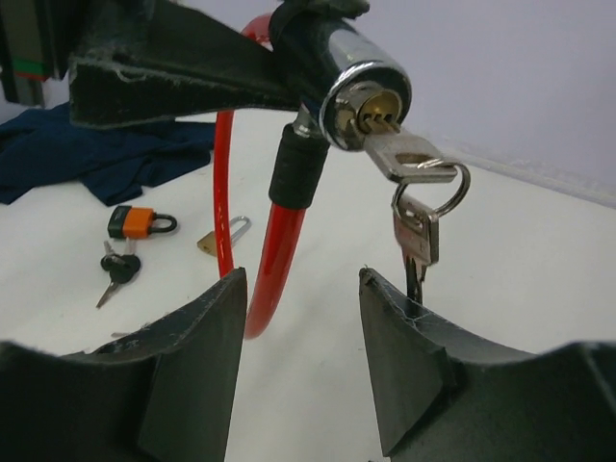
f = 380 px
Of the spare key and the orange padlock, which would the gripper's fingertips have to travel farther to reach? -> the orange padlock
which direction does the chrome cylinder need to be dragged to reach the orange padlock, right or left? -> left
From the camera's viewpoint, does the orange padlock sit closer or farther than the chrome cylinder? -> farther
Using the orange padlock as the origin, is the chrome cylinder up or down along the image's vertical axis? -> up
